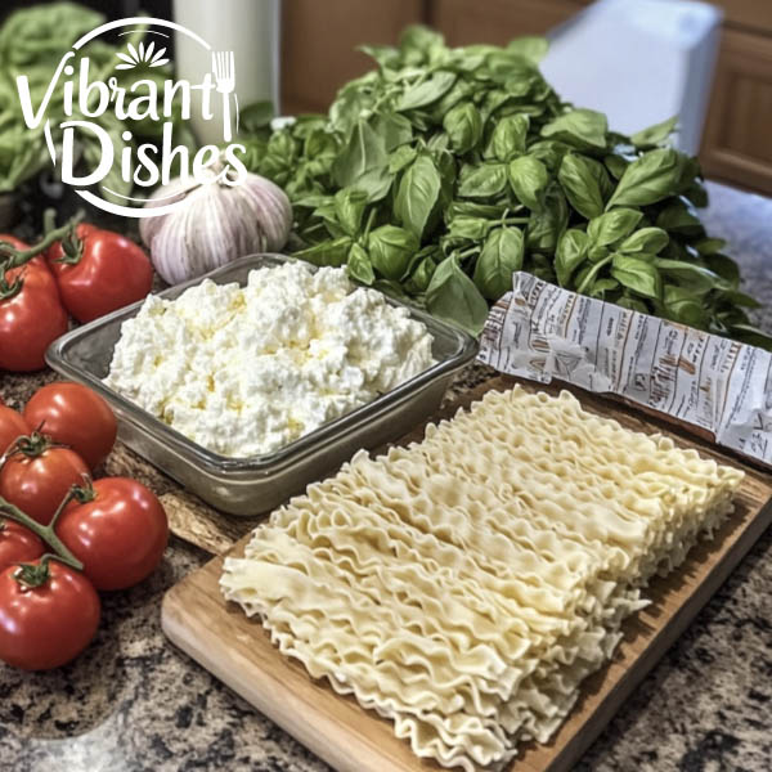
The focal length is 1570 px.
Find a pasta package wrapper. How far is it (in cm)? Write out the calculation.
Pixel: (633, 362)
Endpoints: (492, 310), (770, 408)
Size in the image = sqrt((770 - 492)**2 + (408 - 310)**2) = 295 px
Physical size ~ 14.4 cm
Distance from the camera = focal length * physical size / size in the image = 1570 * 14.4 / 295 = 76.6 cm
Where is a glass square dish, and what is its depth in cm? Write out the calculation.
Pixel: (270, 467)
Endpoints: (46, 359), (429, 413)
Size in the image = sqrt((429 - 46)**2 + (413 - 359)**2) = 387 px
Physical size ~ 17.7 cm
Distance from the camera = focal length * physical size / size in the image = 1570 * 17.7 / 387 = 71.8 cm
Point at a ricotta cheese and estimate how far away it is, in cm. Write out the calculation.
Pixel: (264, 355)
Endpoints: (107, 376), (431, 337)
Size in the image = sqrt((431 - 107)**2 + (376 - 337)**2) = 326 px
Physical size ~ 15.4 cm
Distance from the camera = focal length * physical size / size in the image = 1570 * 15.4 / 326 = 74.2 cm
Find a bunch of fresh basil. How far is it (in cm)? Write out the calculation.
Pixel: (496, 189)
Endpoints: (245, 116), (735, 266)
Size in the image = sqrt((735 - 245)**2 + (266 - 116)**2) = 512 px
Physical size ~ 28.1 cm
Distance from the camera = focal length * physical size / size in the image = 1570 * 28.1 / 512 = 86.2 cm
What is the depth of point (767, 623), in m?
0.68
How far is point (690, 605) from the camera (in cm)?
66.8
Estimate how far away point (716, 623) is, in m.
0.68
